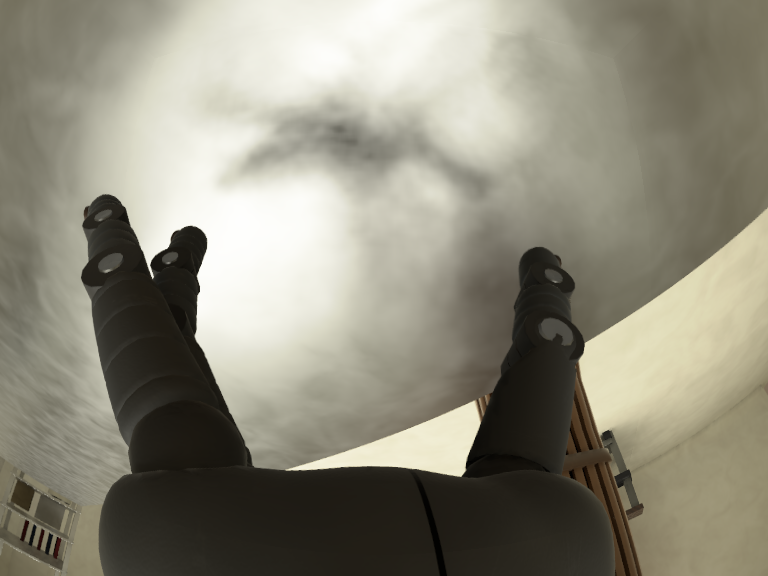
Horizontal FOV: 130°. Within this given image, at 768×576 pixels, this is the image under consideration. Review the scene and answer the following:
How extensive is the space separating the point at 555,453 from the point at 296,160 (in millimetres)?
161

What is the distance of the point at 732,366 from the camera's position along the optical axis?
6.605 feet

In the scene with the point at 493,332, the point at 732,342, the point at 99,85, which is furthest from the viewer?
the point at 732,342

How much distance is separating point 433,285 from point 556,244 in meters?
0.084

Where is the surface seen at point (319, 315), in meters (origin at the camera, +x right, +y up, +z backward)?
(-0.043, -0.018, -0.225)

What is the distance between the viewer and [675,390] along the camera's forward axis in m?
2.039

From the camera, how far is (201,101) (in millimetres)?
133

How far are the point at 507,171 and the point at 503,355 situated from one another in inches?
6.14

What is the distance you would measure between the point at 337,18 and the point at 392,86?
0.041 m

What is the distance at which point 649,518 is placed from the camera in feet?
9.925

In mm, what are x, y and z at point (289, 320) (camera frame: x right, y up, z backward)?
(-65, -22, -227)

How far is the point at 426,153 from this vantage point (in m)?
0.159

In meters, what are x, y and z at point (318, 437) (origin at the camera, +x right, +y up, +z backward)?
(-0.072, -0.163, -0.342)

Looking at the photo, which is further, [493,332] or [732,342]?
[732,342]

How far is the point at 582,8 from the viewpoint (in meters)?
0.106

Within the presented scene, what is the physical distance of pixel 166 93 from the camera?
0.415 ft

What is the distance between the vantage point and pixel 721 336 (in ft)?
5.343

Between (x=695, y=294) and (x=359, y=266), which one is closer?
(x=359, y=266)

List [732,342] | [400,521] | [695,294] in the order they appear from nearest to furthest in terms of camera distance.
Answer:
[400,521] → [695,294] → [732,342]

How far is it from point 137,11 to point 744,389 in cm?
586.6

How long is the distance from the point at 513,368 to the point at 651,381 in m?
2.667

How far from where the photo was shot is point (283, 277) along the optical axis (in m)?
0.204

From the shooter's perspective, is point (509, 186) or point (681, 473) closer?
point (509, 186)
